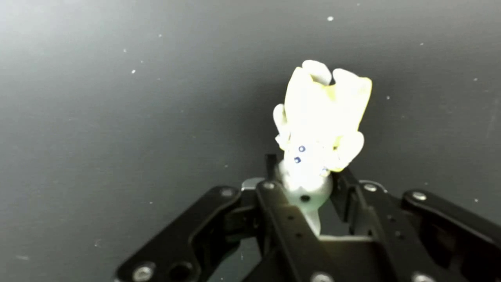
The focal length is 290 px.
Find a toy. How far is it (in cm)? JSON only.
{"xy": [323, 114], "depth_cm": 13.9}
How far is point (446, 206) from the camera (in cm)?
11.3
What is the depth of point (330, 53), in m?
0.169
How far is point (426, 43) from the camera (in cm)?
16.5
